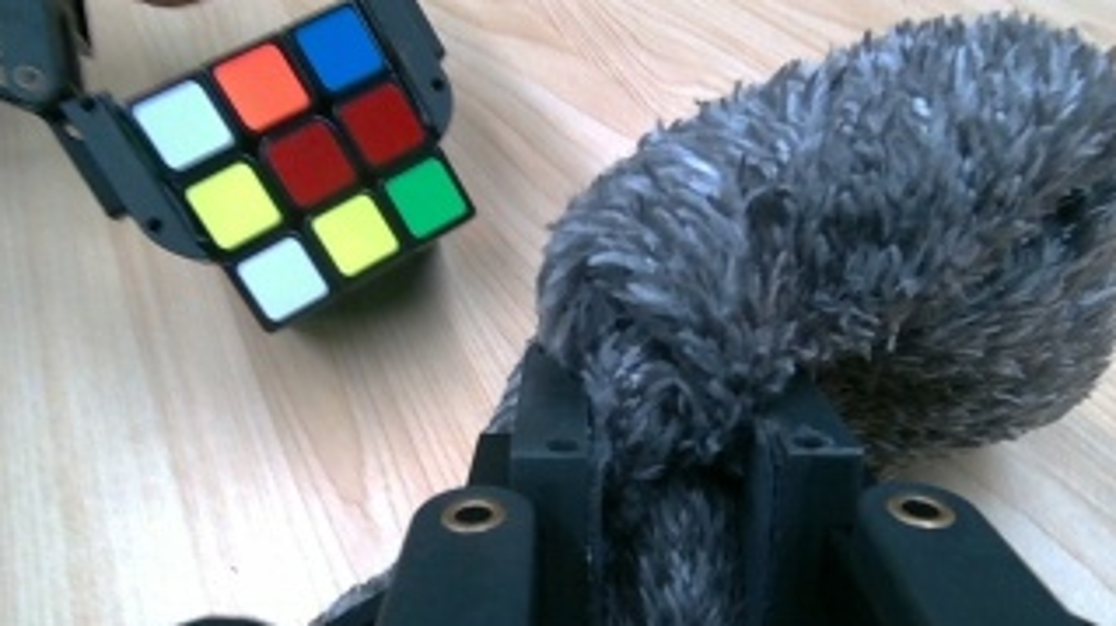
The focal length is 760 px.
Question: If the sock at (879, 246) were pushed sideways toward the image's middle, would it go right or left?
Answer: Left.

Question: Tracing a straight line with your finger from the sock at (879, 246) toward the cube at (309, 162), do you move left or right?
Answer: Left.

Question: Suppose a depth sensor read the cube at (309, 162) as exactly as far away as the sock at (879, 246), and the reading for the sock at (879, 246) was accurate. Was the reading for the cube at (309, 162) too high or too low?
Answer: Too low.

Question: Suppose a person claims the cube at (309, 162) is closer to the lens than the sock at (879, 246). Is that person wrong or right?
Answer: Wrong.

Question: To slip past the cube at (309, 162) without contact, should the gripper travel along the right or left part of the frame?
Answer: Right.

